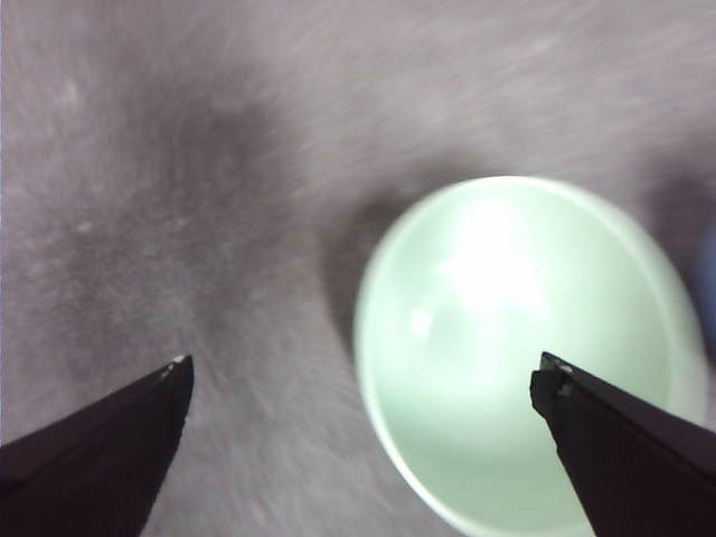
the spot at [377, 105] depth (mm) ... 271
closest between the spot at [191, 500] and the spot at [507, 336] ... spot at [191, 500]
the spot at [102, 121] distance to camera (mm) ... 240
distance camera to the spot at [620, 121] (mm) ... 304
